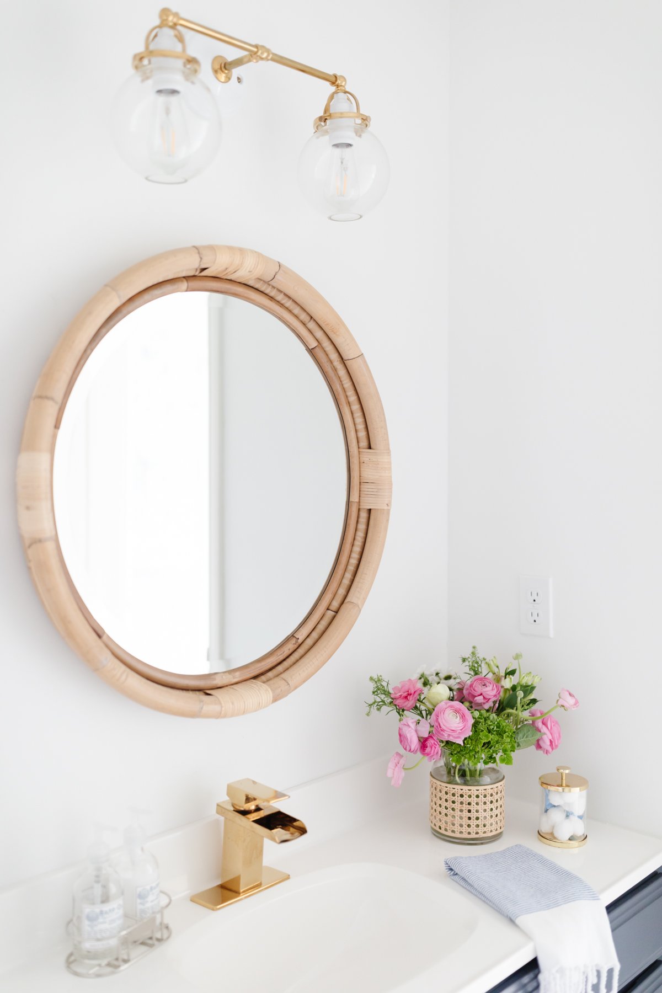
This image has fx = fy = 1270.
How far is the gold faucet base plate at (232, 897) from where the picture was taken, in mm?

About 1680 mm.

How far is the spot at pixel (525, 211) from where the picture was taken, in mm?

About 2006 mm.

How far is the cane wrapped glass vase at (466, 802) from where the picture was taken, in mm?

About 1858 mm.

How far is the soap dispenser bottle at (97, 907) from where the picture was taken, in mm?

About 1513 mm.

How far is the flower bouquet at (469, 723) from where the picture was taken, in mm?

About 1809 mm.

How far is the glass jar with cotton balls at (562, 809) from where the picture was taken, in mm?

About 1844 mm.

